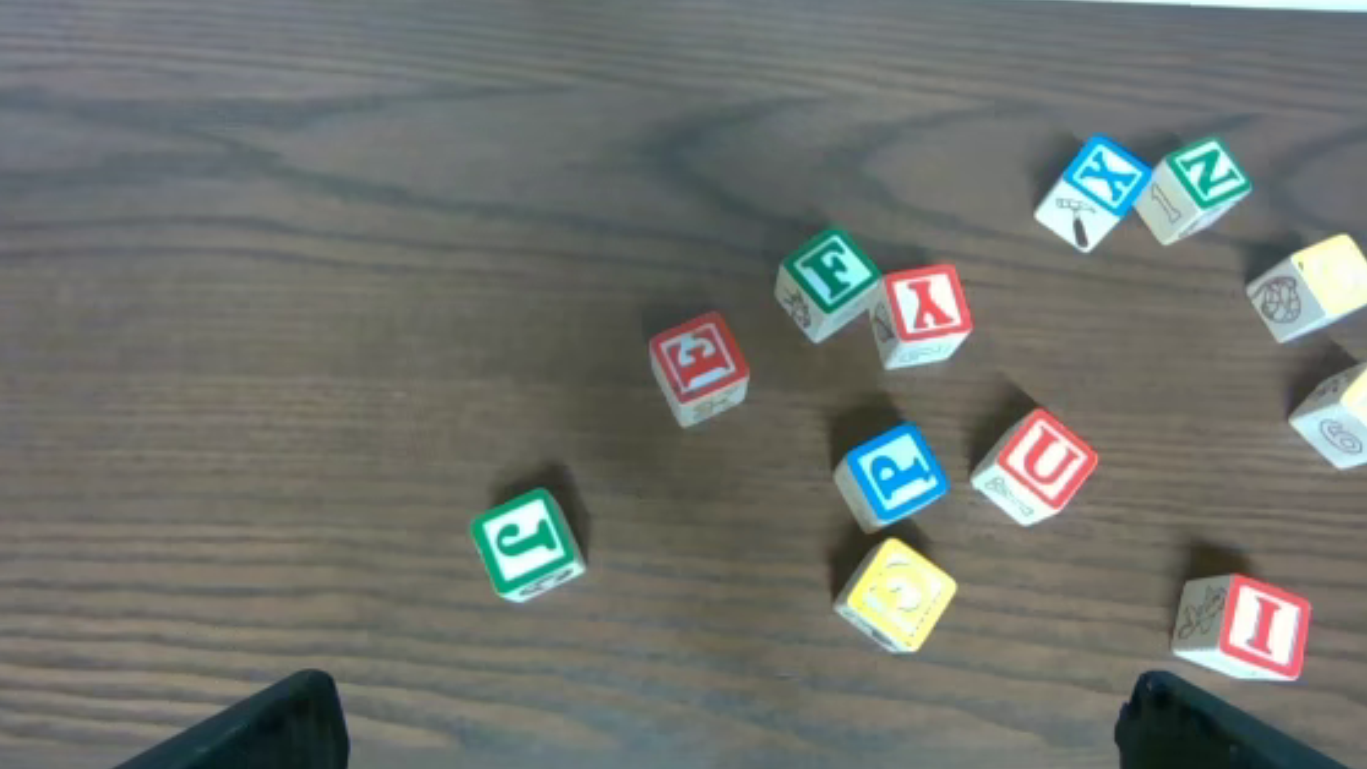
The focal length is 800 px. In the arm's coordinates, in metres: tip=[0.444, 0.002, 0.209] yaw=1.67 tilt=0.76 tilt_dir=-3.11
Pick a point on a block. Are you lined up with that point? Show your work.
Block: pixel (1240, 630)
Spot straight below the gripper: (689, 696)
Gap right in the picture ≈ 0.198 m
Gap up in the picture ≈ 0.022 m
Picture right, in the arm's axes = (cos(yaw), sin(yaw)) = (cos(1.67), sin(1.67)) = (-0.099, 0.995)
Picture up, in the arm's axes = (-sin(yaw), cos(yaw)) = (-0.995, -0.099)
Move = gap right * picture right + gap up * picture up = 0.198 * (-0.099, 0.995) + 0.022 * (-0.995, -0.099) = (-0.041, 0.195) m
Goal = tip + move = (0.444, 0.002) + (-0.041, 0.195) = (0.403, 0.197) m
Length of the move = sqrt((-0.041)^2 + 0.195^2) = 0.199 m
Lined up (within 0.02 m)? 0.199 >= 0.02, so no
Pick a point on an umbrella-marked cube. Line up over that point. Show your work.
Umbrella-marked cube: pixel (1093, 194)
Spot straight below the gripper: (689, 696)
Gap right in the picture ≈ 0.165 m
Gap up in the picture ≈ 0.200 m
Picture right, in the arm's axes = (cos(yaw), sin(yaw)) = (cos(1.67), sin(1.67)) = (-0.099, 0.995)
Picture up, in the arm's axes = (-sin(yaw), cos(yaw)) = (-0.995, -0.099)
Move = gap right * picture right + gap up * picture up = 0.165 * (-0.099, 0.995) + 0.200 * (-0.995, -0.099) = (-0.215, 0.144) m
Goal = tip + move = (0.444, 0.002) + (-0.215, 0.144) = (0.229, 0.146) m
Length of the move = sqrt((-0.215)^2 + 0.144^2) = 0.259 m
Lined up to begin with (within 0.02 m)? 0.259 >= 0.02, so no
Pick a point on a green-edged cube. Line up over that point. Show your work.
Green-edged cube: pixel (826, 285)
Spot straight below the gripper: (689, 696)
Gap right in the picture ≈ 0.051 m
Gap up in the picture ≈ 0.155 m
Picture right, in the arm's axes = (cos(yaw), sin(yaw)) = (cos(1.67), sin(1.67)) = (-0.099, 0.995)
Picture up, in the arm's axes = (-sin(yaw), cos(yaw)) = (-0.995, -0.099)
Move = gap right * picture right + gap up * picture up = 0.051 * (-0.099, 0.995) + 0.155 * (-0.995, -0.099) = (-0.159, 0.035) m
Goal = tip + move = (0.444, 0.002) + (-0.159, 0.035) = (0.285, 0.037) m
Length of the move = sqrt((-0.159)^2 + 0.035^2) = 0.163 m
Lined up to begin with (within 0.02 m)? 0.163 >= 0.02, so no
